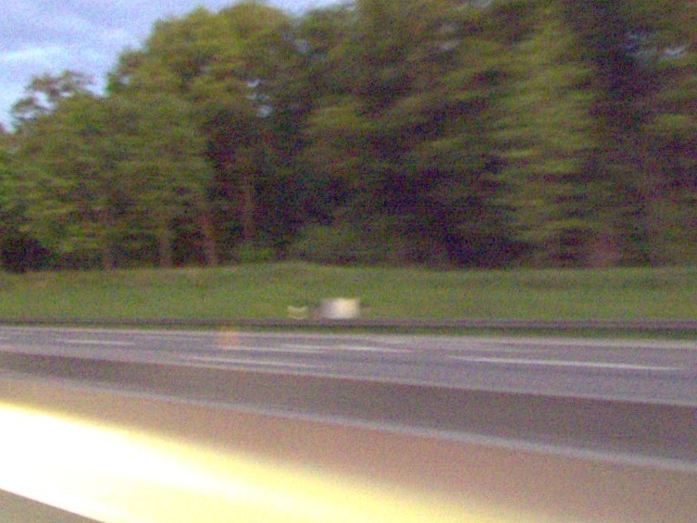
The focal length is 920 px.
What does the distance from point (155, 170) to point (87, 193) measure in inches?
371

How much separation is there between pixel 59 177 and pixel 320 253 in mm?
28925

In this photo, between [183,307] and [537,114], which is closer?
[537,114]

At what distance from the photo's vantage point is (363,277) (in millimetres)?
53152

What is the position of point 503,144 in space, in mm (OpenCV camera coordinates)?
(6946, -5136, 41172)

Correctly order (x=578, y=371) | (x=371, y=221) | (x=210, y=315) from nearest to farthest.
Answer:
(x=578, y=371)
(x=210, y=315)
(x=371, y=221)

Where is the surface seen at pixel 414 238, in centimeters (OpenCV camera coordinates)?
(435, -144, 6070)

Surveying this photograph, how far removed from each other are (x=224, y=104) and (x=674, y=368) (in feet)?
197

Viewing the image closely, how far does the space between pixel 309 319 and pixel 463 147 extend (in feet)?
39.8

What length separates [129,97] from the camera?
84274 mm

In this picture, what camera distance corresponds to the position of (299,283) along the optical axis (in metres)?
57.1

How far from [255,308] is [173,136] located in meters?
19.0

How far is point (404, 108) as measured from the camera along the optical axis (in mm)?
52236

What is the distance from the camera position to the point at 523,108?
40.6 metres

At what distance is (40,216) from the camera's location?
75.8 m

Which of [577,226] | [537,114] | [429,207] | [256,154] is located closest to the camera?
[537,114]

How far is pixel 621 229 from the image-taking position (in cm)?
5083

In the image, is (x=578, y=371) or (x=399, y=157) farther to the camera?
(x=399, y=157)

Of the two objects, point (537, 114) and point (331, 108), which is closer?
point (537, 114)

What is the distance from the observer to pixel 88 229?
253 ft

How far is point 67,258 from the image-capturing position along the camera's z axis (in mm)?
84740

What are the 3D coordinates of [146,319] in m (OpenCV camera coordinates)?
(-12.36, 3.60, 61.55)

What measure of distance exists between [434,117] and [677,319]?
78.9 ft
